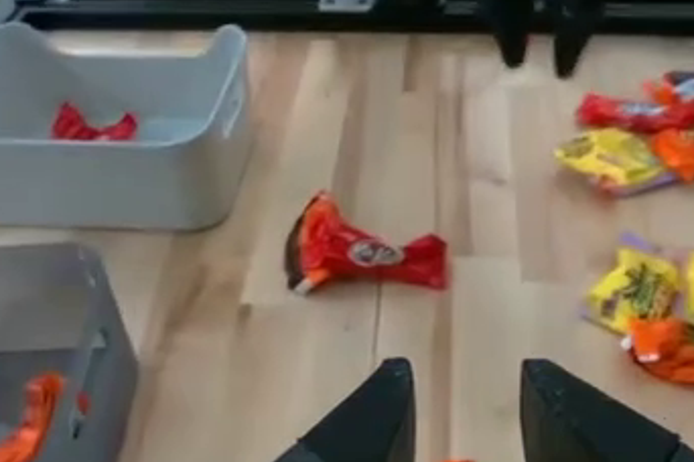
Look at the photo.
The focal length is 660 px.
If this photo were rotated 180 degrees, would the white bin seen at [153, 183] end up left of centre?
no
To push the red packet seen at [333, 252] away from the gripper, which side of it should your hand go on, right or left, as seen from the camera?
right
